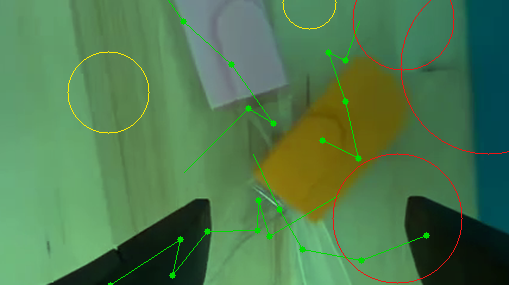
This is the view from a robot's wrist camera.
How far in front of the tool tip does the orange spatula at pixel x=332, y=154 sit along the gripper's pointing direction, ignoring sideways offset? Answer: 0.036 meters
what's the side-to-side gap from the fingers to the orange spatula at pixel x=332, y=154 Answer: Right 0.008 meters
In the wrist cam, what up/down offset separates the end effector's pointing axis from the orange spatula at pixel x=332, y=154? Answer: Up 0.006 meters
